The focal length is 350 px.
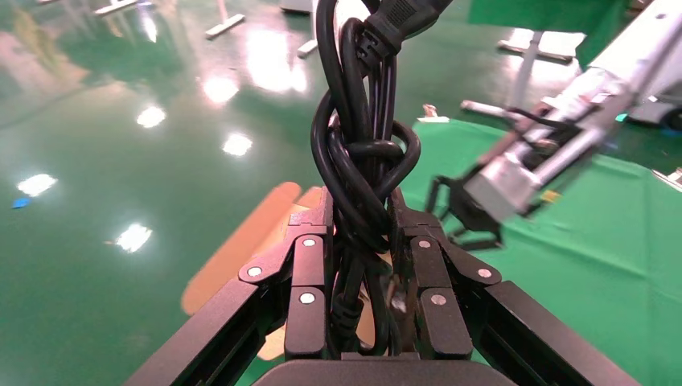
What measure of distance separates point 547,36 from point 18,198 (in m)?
3.28

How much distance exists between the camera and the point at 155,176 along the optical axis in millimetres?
780

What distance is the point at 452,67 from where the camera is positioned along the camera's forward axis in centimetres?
244.9

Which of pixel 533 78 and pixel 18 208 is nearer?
pixel 18 208

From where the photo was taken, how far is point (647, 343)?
0.49 m

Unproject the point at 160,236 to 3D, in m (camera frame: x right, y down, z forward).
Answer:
(-0.341, 0.074, 0.654)

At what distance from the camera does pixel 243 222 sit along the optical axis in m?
0.67

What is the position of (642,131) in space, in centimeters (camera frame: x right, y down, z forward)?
(163.2, -35.8, 188.3)

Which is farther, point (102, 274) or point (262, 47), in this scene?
point (262, 47)

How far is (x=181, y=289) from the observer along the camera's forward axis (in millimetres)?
574

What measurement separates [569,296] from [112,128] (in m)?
1.09

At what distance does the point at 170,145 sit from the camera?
872mm

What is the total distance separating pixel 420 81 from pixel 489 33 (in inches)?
39.25

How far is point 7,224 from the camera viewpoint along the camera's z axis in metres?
0.67

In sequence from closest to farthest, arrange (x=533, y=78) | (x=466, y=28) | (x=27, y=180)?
(x=27, y=180), (x=533, y=78), (x=466, y=28)

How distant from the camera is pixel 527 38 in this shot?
8.929ft

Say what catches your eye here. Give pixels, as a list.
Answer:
- looped black power cord (362, 153)

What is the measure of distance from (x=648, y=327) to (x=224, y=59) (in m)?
2.69
